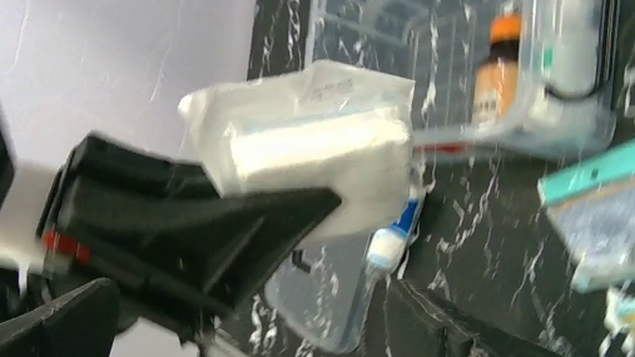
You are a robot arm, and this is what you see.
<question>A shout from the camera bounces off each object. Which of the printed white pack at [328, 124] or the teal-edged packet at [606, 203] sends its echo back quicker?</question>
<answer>The printed white pack.</answer>
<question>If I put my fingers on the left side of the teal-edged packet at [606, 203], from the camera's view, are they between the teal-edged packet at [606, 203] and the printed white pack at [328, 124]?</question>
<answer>Yes.</answer>
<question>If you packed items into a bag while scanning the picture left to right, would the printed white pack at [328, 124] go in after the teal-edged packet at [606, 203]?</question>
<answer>No.</answer>
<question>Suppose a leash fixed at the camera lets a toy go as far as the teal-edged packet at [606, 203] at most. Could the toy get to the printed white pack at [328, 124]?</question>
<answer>Yes.</answer>
